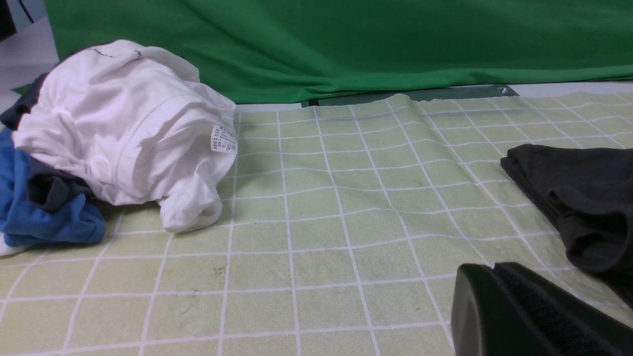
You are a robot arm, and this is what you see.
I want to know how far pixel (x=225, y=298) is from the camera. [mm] ~307 millimeters.
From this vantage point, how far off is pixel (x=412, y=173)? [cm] ~44.7 centimeters.
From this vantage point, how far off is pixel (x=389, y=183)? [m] ~0.432 meters.
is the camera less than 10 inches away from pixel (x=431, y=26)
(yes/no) No.
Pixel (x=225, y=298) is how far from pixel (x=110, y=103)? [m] ~0.204 meters.
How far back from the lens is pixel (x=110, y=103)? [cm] ~38.6 centimeters.
